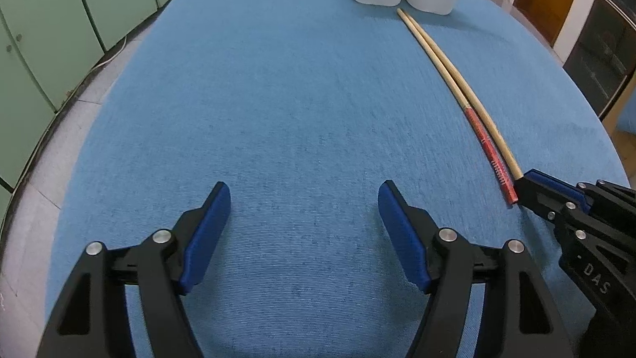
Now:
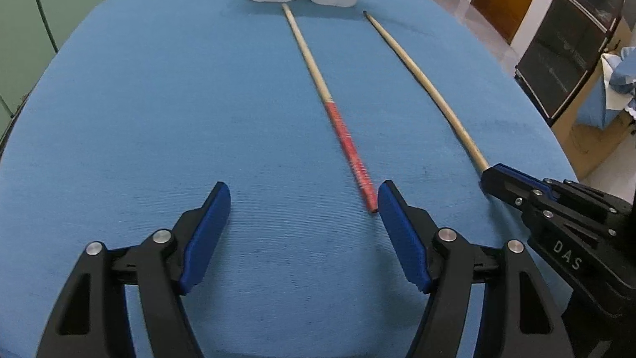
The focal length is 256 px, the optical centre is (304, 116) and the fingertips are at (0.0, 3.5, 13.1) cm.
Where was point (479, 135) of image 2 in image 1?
[552, 140]
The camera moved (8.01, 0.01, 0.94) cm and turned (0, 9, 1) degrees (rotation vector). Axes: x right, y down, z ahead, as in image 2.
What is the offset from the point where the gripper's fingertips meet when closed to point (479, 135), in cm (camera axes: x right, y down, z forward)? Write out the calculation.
In image 1: (552, 140)
Lens distortion: too large to triangulate
Depth by eye ≈ 17.7 cm
Right of the camera ≈ 14.7 cm
Down from the camera ≈ 1.6 cm
Offset = (right, down, depth) − fingertips = (14.7, 1.6, 17.7) − (0.0, 3.5, 13.1) = (14.7, -1.9, 4.6) cm
Would closing now pinch that exact spot? no
